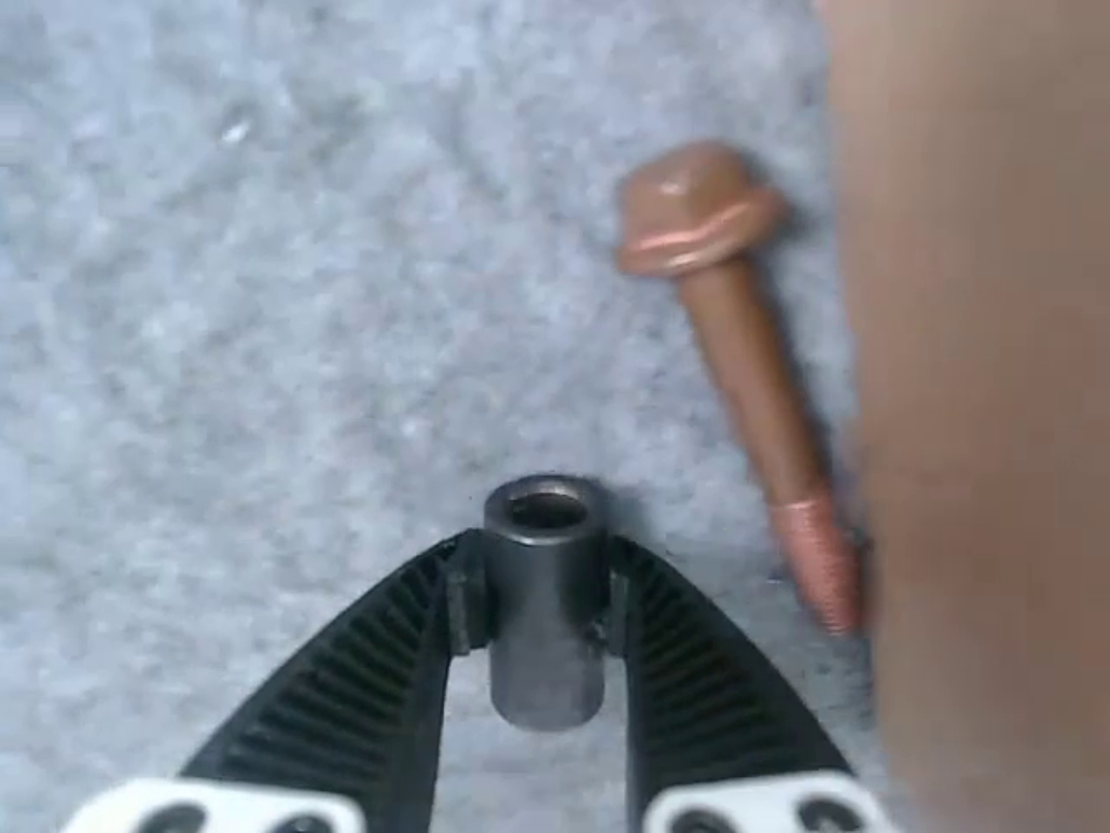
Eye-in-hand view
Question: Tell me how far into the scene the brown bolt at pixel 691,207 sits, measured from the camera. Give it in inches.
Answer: 3.3

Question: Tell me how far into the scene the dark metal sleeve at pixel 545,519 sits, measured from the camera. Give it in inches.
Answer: 4.5

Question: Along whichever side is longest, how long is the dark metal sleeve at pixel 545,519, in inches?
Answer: 1.6

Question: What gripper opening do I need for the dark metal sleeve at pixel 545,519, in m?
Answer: 0.016

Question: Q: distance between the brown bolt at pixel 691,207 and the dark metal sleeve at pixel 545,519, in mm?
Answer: 51

